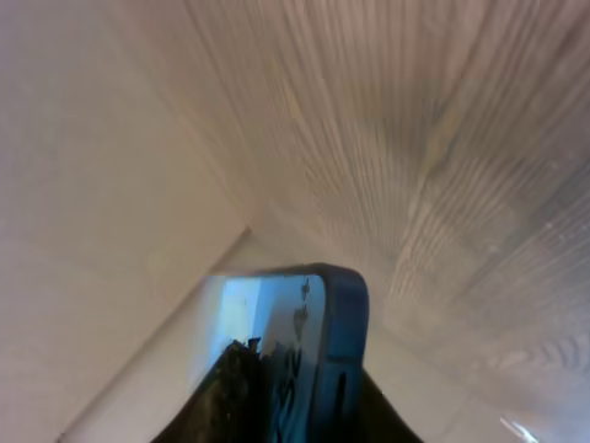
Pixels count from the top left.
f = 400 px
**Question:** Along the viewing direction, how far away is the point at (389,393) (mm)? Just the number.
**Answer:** 858

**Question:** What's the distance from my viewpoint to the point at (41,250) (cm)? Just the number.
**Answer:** 53.6

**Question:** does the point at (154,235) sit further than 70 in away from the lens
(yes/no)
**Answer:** No.

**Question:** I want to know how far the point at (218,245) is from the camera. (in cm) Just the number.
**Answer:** 91.3

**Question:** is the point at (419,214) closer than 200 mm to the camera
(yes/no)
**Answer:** No.

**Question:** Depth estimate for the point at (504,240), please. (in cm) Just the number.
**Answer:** 27.9

